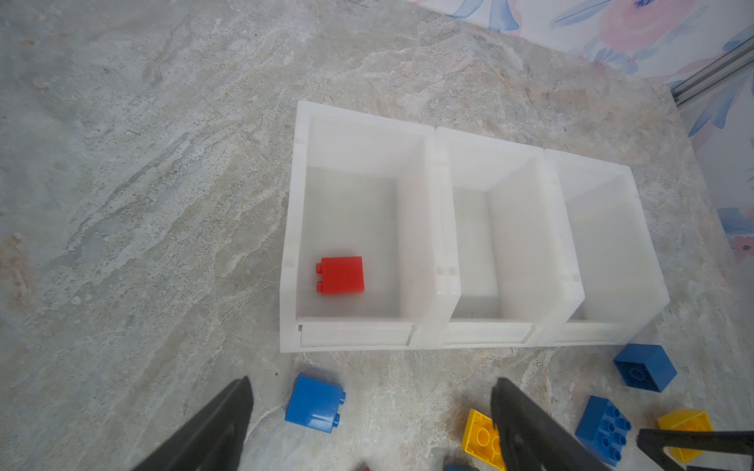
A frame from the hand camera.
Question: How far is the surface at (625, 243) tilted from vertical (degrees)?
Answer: 2°

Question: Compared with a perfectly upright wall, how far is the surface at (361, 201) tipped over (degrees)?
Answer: 89°

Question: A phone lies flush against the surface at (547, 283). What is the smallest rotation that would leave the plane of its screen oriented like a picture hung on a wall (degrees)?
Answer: 1°

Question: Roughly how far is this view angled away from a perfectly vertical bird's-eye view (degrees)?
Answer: 23°

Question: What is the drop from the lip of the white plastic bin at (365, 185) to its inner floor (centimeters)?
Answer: 7.6 centimeters

